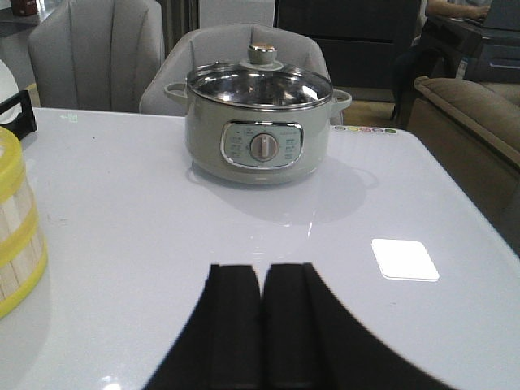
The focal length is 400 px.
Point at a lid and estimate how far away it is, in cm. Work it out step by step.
Position in the image: (261, 83)
Edge pixels: (199, 67), (332, 87)
Apparent size = sqrt((332 - 199)^2 + (87 - 67)^2) = 134 px
Physical size ≈ 22.5 cm
Distance = focal length * physical size / apparent size = 400 * 22.5 / 134 = 67.2 cm
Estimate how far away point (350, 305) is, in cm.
43.9
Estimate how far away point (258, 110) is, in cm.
55.8
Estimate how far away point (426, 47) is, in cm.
213.6
